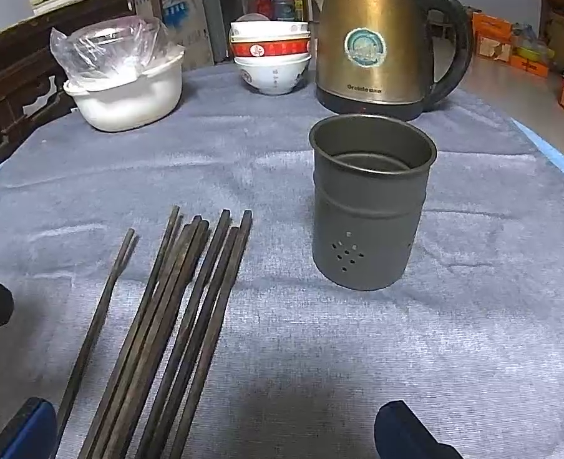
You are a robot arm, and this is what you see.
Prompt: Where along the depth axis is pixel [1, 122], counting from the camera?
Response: 49.7 centimeters.

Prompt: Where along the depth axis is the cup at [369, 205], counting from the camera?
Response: 22.2 centimeters.

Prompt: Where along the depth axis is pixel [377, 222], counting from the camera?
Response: 23.0 centimeters.

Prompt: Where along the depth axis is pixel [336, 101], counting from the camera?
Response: 49.3 centimeters.

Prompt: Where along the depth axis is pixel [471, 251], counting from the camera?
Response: 30.0 centimeters.

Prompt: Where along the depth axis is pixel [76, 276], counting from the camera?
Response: 28.6 centimeters.

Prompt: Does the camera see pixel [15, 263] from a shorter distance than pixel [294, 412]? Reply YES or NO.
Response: NO.

